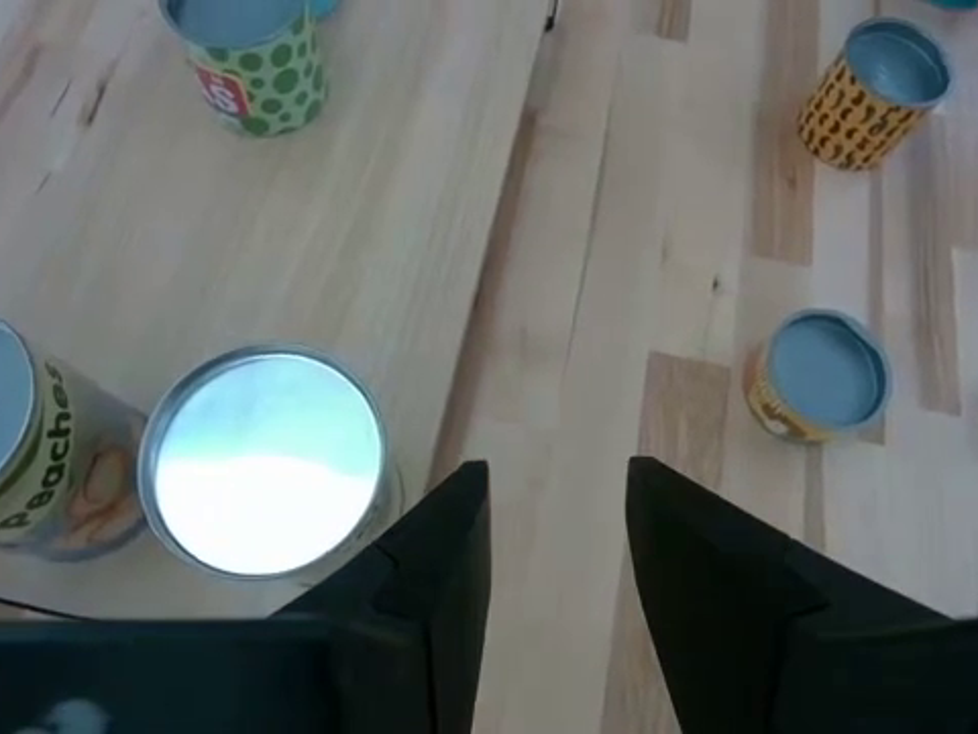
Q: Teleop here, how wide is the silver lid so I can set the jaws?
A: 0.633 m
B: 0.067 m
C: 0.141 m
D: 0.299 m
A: B: 0.067 m
